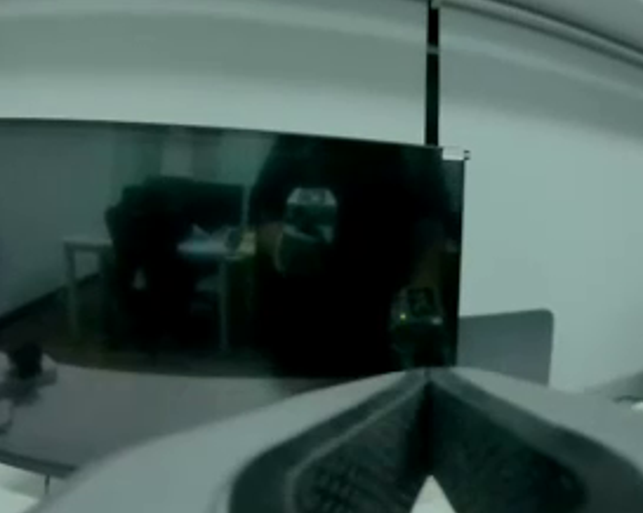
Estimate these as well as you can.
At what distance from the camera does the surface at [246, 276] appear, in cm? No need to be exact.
28 cm
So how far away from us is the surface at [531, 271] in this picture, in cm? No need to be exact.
65 cm
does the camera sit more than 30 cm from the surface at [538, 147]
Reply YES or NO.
YES
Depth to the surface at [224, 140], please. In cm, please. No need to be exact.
26 cm
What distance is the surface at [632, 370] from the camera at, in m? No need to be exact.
0.71 m
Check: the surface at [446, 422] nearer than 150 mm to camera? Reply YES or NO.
YES
